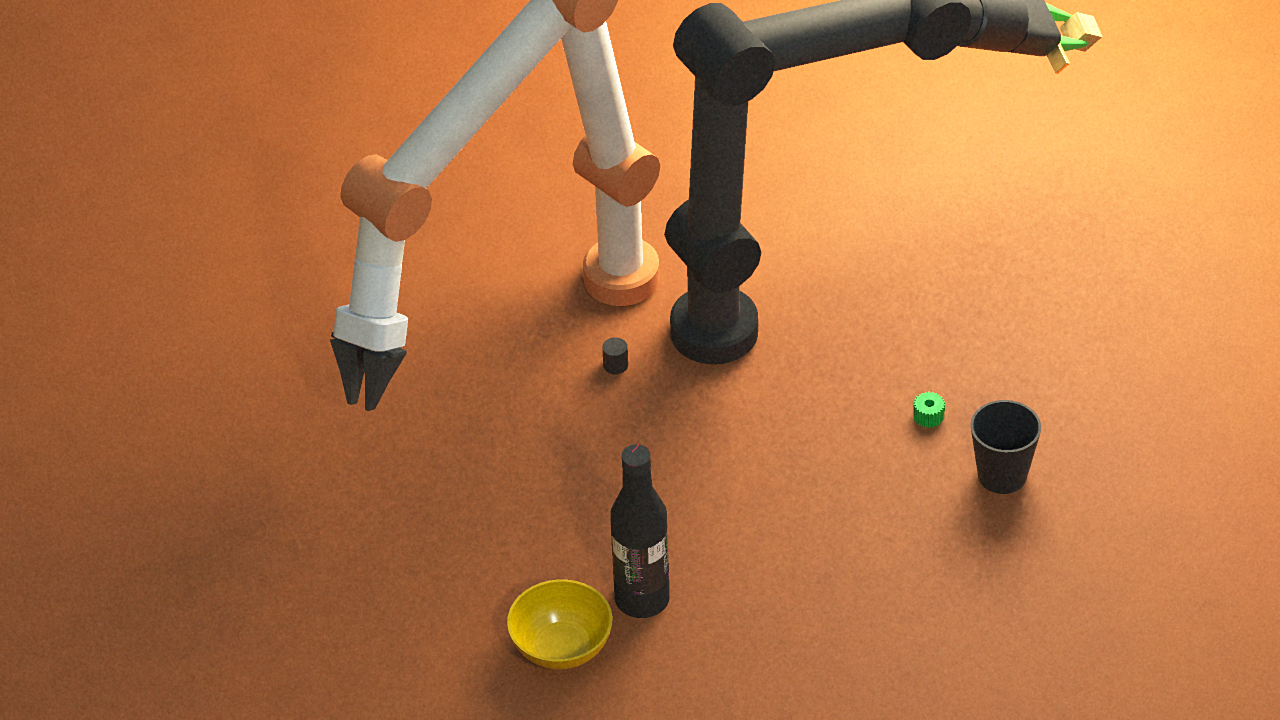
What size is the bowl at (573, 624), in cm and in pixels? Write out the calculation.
Actual size ≈ 11.1 cm
Edges: (507, 624), (611, 624)
Apparent size = 611 - 507 = 104 px
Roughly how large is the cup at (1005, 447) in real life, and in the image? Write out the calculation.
Actual size ≈ 10.3 cm
Edges: (1005, 400), (1005, 493)
Apparent size = 493 - 400 = 93 px
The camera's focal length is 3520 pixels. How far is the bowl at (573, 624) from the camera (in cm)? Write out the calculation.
Depth = focal length · actual size / apparent size = 3520 · 11.1 / 104 = 375.7 cm
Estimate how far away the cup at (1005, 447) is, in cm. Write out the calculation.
Depth = focal length · actual size / apparent size = 3520 · 10.3 / 93 = 389.8 cm
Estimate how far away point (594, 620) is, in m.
3.772
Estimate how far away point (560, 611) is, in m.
3.787
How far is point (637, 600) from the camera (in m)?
3.771
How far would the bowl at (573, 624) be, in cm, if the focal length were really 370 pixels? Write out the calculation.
Depth = focal length · actual size / apparent size = 370 · 11.1 / 104 = 39.5 cm
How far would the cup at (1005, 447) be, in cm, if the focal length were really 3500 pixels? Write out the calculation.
Depth = focal length · actual size / apparent size = 3500 · 10.3 / 93 = 387.6 cm
